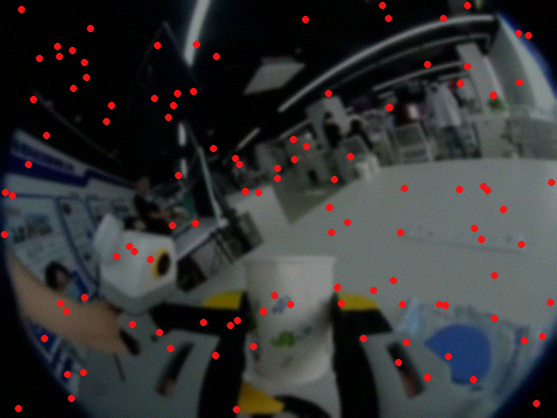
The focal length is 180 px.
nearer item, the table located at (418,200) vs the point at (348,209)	The table located at (418,200).
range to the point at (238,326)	7 centimetres.
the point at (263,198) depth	210 centimetres.
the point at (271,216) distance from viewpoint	217 centimetres.
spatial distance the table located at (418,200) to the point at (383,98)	555 centimetres.
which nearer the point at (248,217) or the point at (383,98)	The point at (248,217).
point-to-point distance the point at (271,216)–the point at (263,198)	23 centimetres.
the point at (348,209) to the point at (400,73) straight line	564 centimetres.
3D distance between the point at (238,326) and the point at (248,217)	203 centimetres.
